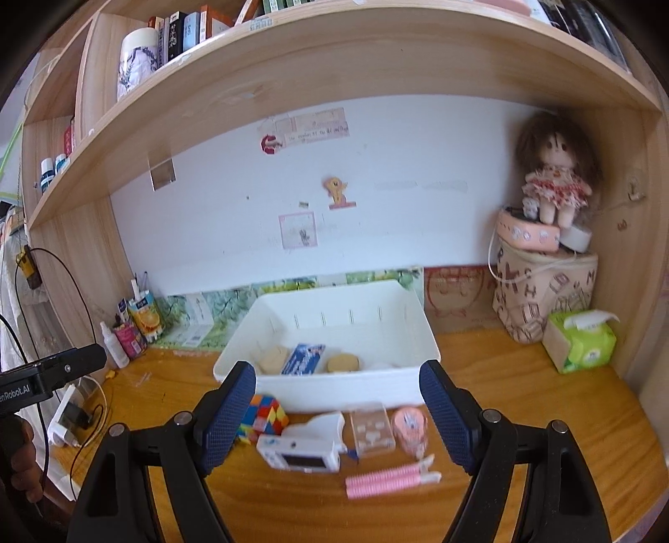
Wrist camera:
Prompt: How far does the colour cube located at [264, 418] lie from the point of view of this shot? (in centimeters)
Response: 28.4 centimeters

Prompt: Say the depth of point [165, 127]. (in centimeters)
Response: 33.4 centimeters

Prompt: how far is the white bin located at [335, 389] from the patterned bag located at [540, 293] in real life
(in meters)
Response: 0.356 meters

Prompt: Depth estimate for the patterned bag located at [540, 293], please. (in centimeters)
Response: 32.9 centimeters

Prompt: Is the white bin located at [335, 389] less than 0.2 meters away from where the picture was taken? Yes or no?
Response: no

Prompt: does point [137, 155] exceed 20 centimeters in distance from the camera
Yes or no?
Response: yes

